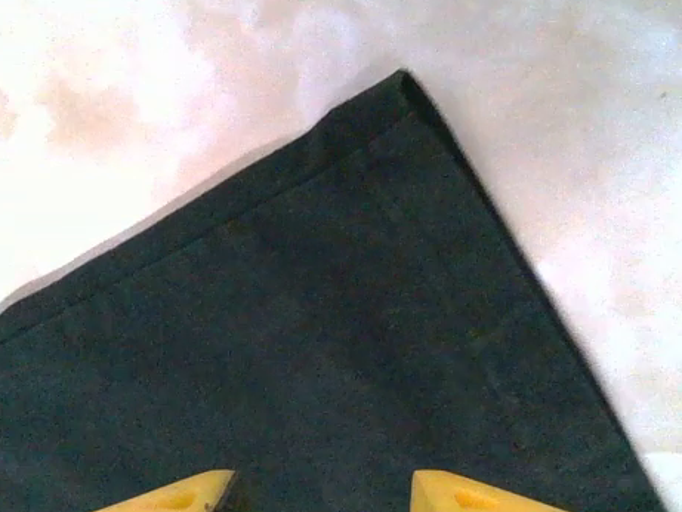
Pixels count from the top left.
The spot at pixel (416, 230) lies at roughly 15.9 centimeters from the camera.
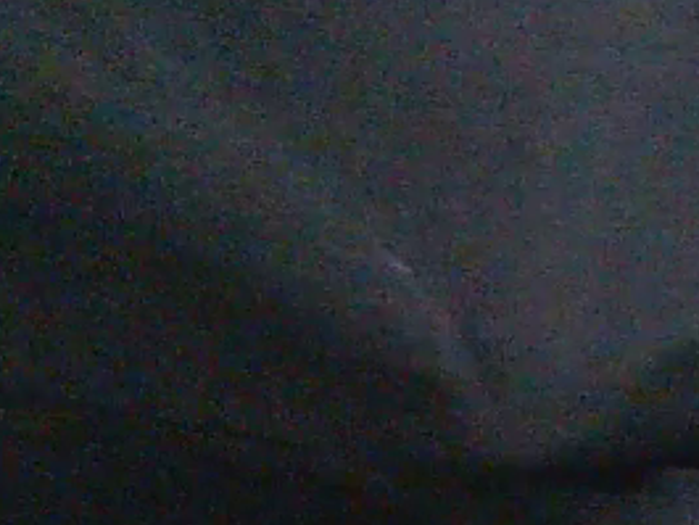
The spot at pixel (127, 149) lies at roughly 14.3 centimeters from the camera.
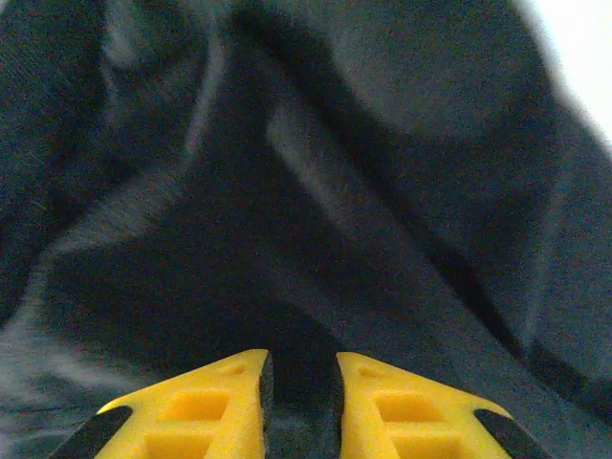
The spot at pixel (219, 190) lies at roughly 11.3 centimeters from the camera.
